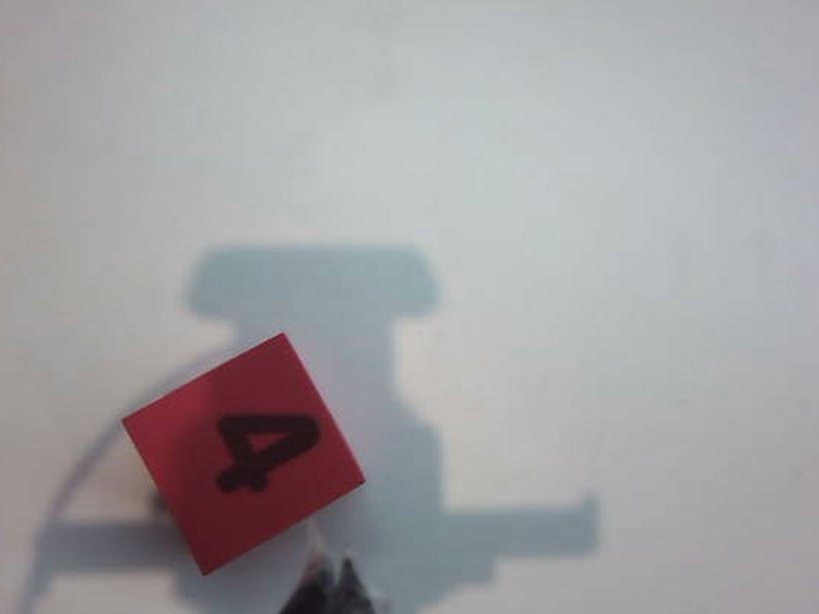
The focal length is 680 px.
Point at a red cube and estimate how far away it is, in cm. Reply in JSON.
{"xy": [244, 450], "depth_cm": 19.4}
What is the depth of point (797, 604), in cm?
25.5
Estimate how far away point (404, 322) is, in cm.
25.5
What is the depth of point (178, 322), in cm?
24.6
